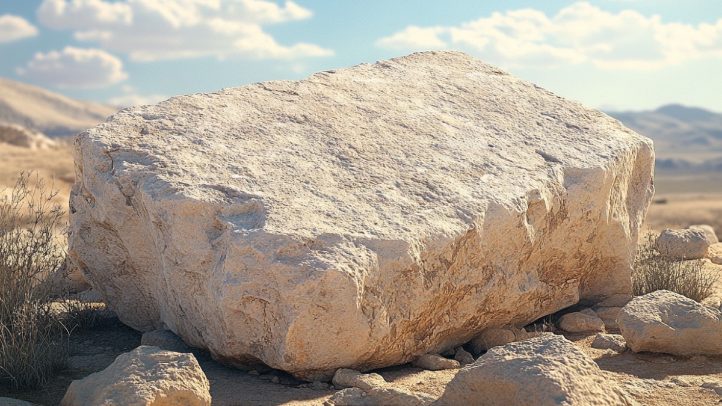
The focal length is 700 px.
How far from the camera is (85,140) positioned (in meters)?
4.28

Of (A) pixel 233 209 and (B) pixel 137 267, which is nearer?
(A) pixel 233 209

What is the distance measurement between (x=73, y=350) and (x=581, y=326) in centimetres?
327

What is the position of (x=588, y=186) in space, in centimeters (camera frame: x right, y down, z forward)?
(145, -10, 449)

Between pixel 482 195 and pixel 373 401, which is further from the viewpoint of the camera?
pixel 482 195

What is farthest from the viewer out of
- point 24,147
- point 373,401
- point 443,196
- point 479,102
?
point 24,147

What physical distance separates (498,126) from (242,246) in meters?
2.28

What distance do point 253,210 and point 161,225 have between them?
56cm

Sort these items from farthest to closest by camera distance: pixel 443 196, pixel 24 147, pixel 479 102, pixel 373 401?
1. pixel 24 147
2. pixel 479 102
3. pixel 443 196
4. pixel 373 401

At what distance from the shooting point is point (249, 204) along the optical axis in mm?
3711

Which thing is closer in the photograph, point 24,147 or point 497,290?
point 497,290

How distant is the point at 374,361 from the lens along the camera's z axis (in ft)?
12.3

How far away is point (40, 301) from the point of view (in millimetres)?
4332

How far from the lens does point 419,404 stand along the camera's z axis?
10.6 feet

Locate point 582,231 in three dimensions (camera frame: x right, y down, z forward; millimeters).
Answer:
(1449, 185, 4602)

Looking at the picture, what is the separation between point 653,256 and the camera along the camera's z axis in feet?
20.2

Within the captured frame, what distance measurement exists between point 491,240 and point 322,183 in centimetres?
103

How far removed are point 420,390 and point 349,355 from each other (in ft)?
1.34

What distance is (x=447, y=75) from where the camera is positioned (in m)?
5.62

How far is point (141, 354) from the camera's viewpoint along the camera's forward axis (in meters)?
3.25

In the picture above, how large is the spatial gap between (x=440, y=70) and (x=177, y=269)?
289cm

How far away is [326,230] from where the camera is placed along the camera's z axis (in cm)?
354

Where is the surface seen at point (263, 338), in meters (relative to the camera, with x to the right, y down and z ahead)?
(-0.49, 0.69, 3.54)
